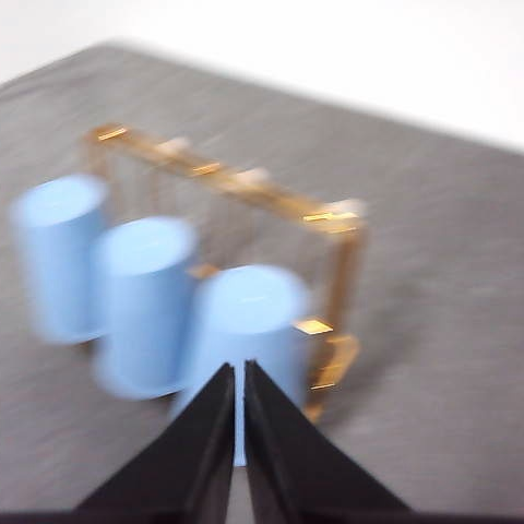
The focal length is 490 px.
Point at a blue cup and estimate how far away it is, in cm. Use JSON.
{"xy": [146, 255], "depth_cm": 30.7}
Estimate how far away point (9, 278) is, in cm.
50.7
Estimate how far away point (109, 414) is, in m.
0.390
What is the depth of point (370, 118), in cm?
73.6
